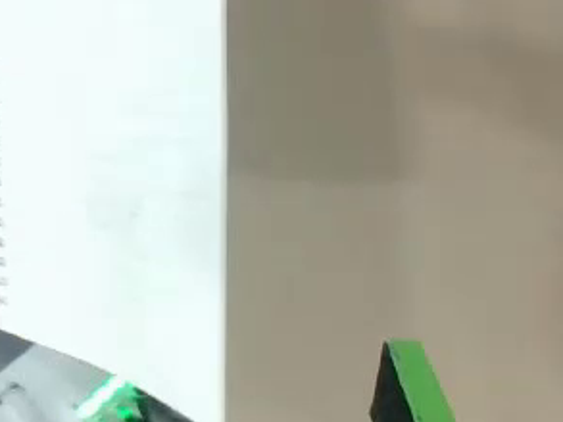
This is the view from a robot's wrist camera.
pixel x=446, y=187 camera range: 32.2 centimetres
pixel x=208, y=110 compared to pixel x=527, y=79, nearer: Pixel x=208, y=110
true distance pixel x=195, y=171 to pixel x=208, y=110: 1.9 centimetres
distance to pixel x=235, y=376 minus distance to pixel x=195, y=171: 26.9 centimetres
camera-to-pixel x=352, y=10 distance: 31.1 centimetres
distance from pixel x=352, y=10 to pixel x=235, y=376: 26.7 centimetres
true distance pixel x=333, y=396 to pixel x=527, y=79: 23.3 centimetres
